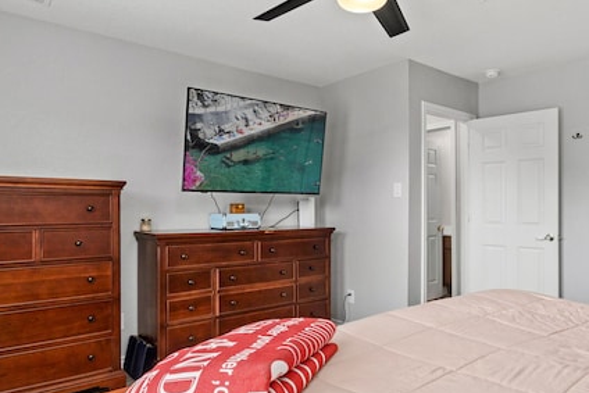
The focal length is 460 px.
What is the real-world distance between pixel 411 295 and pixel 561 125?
194cm

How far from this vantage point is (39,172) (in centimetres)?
318

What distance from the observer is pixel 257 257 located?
358 centimetres

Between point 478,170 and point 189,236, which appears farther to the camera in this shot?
point 478,170

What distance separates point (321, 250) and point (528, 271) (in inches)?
71.6

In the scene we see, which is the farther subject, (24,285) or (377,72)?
(377,72)

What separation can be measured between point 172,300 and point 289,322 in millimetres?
1809

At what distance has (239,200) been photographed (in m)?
4.11

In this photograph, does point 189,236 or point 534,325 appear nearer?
point 534,325

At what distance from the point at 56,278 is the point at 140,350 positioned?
2.73ft

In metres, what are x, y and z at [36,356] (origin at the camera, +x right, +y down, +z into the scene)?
(-1.47, 0.92, 2.69)

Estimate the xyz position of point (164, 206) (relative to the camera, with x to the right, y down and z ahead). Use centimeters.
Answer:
(-103, 8, 371)

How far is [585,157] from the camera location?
11.9ft

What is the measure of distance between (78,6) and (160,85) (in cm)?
87

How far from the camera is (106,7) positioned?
2926 millimetres

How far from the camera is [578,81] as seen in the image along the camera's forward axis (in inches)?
145

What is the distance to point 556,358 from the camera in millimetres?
1349

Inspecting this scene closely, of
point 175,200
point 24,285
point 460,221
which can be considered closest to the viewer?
point 24,285

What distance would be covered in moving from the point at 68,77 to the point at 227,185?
1.32 meters

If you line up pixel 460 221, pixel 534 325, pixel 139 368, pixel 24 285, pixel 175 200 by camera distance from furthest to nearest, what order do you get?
1. pixel 460 221
2. pixel 175 200
3. pixel 139 368
4. pixel 24 285
5. pixel 534 325

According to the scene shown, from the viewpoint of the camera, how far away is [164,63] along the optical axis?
12.2 feet

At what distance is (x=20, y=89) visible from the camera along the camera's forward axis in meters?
3.12

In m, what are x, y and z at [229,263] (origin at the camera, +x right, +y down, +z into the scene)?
(-0.48, 0.50, 3.43)
